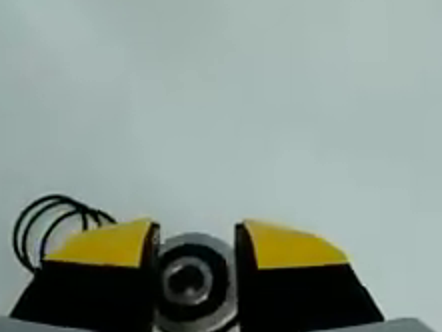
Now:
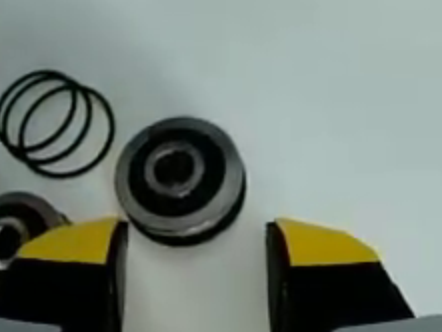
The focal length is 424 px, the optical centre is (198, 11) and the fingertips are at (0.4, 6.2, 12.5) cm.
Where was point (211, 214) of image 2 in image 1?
[220, 317]
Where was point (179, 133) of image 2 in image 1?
[189, 248]
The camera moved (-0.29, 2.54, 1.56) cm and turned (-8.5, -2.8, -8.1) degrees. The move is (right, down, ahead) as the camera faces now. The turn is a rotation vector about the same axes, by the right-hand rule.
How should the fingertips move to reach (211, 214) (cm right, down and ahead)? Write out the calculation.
Same point in image 1: (220, 317)
Lens distortion: too large to triangulate
Depth: about 11.9 cm
Right of the camera: about 0.4 cm
Down from the camera: about 6.2 cm
Offset = (right, down, depth) - fingertips = (0.4, 6.2, 11.9) - (0.4, 6.2, 12.5) = (0.0, 0.0, -0.6) cm
Would closing now pinch that exact spot? yes
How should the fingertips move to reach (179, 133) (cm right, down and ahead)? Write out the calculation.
Same point in image 1: (189, 248)
Lens distortion: too large to triangulate
Depth: about 13.8 cm
Right of the camera: about -0.7 cm
Down from the camera: about 4.1 cm
Offset = (right, down, depth) - fingertips = (-0.7, 4.1, 13.8) - (0.4, 6.2, 12.5) = (-1.1, -2.1, 1.3) cm
Would closing now pinch that exact spot? no
